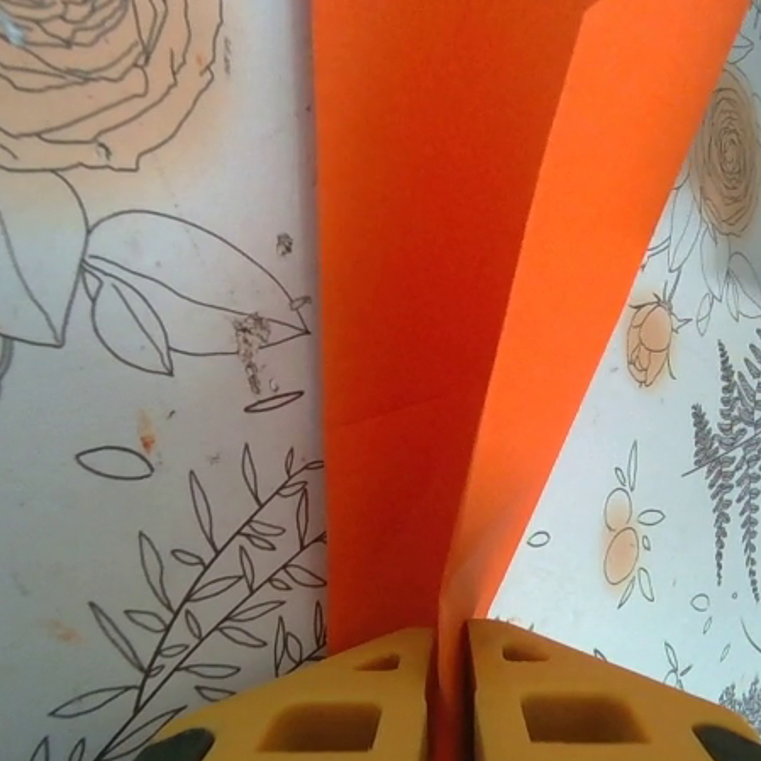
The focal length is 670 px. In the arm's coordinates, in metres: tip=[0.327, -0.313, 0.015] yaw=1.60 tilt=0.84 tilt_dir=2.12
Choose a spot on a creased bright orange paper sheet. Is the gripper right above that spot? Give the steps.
Creased bright orange paper sheet: pixel (502, 139)
Spot straight below the gripper: (419, 641)
Offset right in the image: about 0.004 m
Offset up in the image: about 0.069 m
Image right, in the arm's axes = (cos(yaw), sin(yaw)) = (cos(1.60), sin(1.60)) = (-0.029, 1.000)
Image up, in the arm's axes = (-sin(yaw), cos(yaw)) = (-1.000, -0.029)
Move = offset right * image right + offset up * image up = 0.004 * (-0.029, 1.000) + 0.069 * (-1.000, -0.029) = (-0.069, 0.002) m
Target = tip + move = (0.327, -0.313) + (-0.069, 0.002) = (0.258, -0.311) m
Length of the move = sqrt((-0.069)^2 + 0.002^2) = 0.069 m
Lined up (within 0.02 m)? 0.069 >= 0.02, so no
